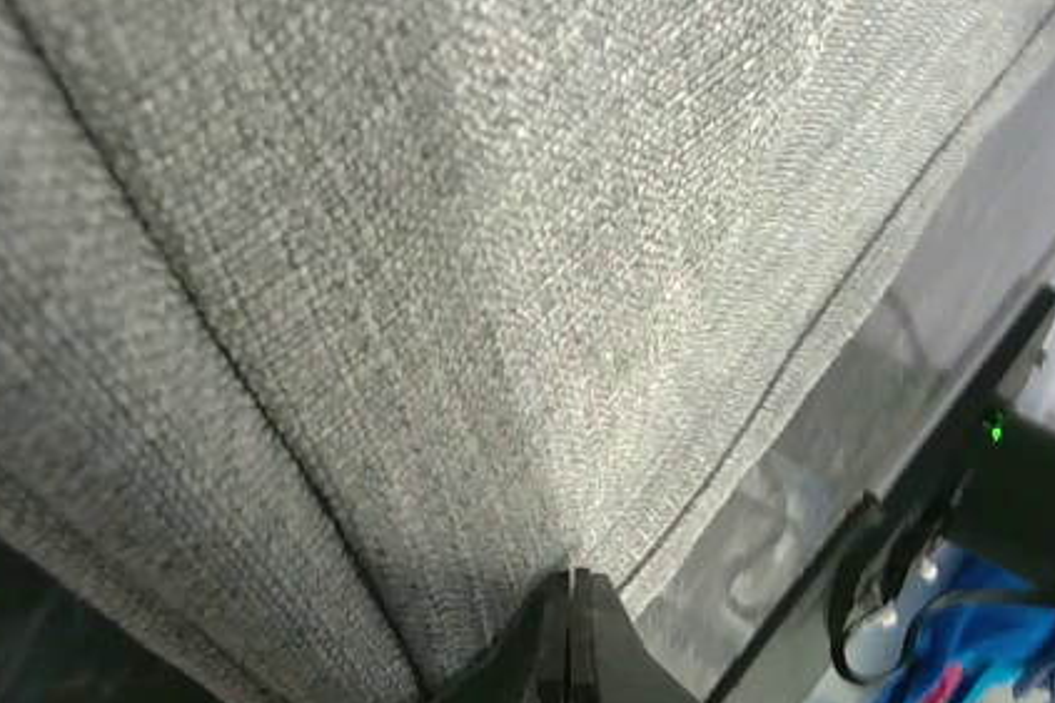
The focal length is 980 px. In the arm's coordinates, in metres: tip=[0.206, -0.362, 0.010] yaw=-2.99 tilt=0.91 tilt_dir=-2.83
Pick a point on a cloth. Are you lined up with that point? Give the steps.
Cloth: at (340, 255)
Where the gripper would land if it went straight down: (547, 583)
Gap right in the image ≈ -0.029 m
Gap up in the image ≈ 0.072 m
Image right, in the arm's axes = (cos(yaw), sin(yaw)) = (cos(-2.99), sin(-2.99)) = (-0.989, -0.151)
Image up, in the arm's axes = (-sin(yaw), cos(yaw)) = (0.151, -0.989)
Move = gap right * image right + gap up * image up = -0.029 * (-0.989, -0.151) + 0.072 * (0.151, -0.989) = (0.040, -0.067) m
New position = tip + move = (0.206, -0.362) + (0.040, -0.067) = (0.246, -0.429) m
Distance to move = sqrt(0.040^2 + (-0.067)^2) = 0.078 m
Lined up (within 0.02 m)? 0.078 >= 0.02, so no
